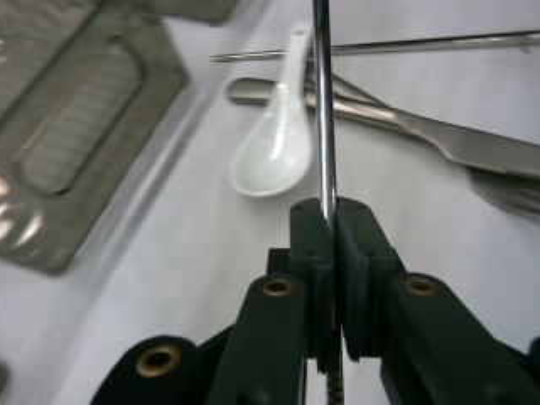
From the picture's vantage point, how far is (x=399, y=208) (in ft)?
0.596

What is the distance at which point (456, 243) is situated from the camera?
0.552ft

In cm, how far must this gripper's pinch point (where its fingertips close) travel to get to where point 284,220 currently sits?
8.1

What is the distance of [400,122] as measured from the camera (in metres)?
0.188

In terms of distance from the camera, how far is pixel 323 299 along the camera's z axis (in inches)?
3.02

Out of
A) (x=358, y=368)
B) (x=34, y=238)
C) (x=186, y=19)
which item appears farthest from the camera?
(x=186, y=19)

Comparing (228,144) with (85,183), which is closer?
(85,183)

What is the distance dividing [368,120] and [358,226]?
0.410ft

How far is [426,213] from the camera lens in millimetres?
178

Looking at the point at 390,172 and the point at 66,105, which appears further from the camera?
the point at 390,172

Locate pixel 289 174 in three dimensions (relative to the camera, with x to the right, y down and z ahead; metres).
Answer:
(0.010, -0.014, 0.187)

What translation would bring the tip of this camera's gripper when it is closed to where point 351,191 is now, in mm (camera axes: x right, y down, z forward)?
(25, -13, 79)

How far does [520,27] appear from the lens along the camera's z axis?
0.217 metres

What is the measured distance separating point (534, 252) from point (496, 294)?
28 millimetres

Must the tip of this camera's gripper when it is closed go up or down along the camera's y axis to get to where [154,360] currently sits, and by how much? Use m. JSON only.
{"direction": "down", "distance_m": 0.017}

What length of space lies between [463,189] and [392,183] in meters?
0.035

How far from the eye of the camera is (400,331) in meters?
0.062

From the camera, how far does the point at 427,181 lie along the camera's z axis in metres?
0.185

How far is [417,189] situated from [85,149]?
6.67 inches

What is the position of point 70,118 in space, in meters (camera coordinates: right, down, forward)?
(-0.091, -0.038, 0.175)

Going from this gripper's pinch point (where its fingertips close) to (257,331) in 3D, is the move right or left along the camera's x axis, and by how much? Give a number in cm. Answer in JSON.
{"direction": "left", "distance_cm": 2.0}

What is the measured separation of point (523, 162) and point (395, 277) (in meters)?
0.137

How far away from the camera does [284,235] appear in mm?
189

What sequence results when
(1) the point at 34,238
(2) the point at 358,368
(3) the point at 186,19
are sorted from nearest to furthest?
(2) the point at 358,368, (1) the point at 34,238, (3) the point at 186,19

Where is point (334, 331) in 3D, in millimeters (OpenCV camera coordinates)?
(15, 29, 82)

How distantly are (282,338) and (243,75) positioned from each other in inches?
8.39

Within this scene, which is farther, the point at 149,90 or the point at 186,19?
the point at 186,19
